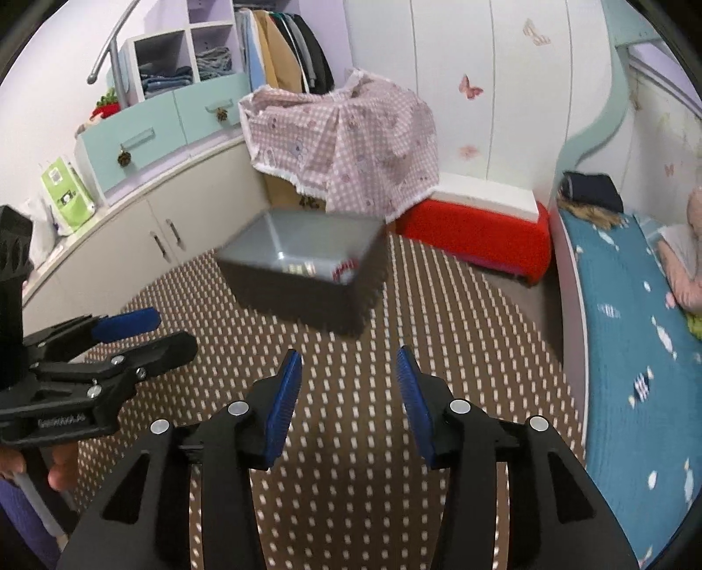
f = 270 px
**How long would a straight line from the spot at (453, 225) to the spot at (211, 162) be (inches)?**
42.1 in

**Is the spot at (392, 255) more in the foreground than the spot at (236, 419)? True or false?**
false

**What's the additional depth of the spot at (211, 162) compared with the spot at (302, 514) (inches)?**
27.3 in

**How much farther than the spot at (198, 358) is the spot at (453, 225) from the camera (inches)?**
37.1 in

